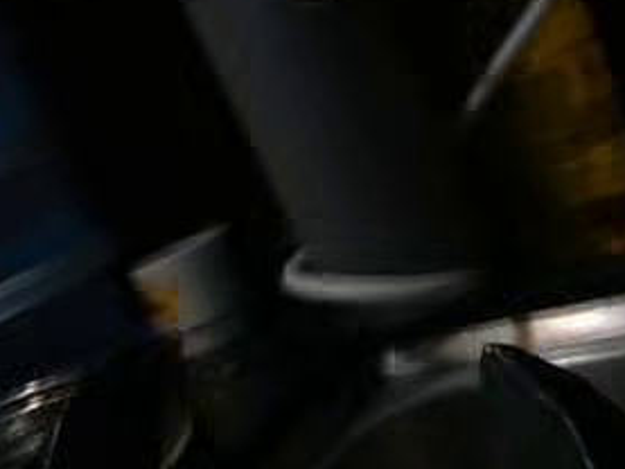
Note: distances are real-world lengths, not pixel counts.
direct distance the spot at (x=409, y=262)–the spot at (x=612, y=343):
125mm.
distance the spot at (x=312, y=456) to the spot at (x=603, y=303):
176mm.
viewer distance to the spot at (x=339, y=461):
496mm.
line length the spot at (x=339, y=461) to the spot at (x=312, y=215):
152mm.
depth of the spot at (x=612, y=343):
481mm.
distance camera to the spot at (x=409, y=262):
547mm.
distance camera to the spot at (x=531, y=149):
555mm.
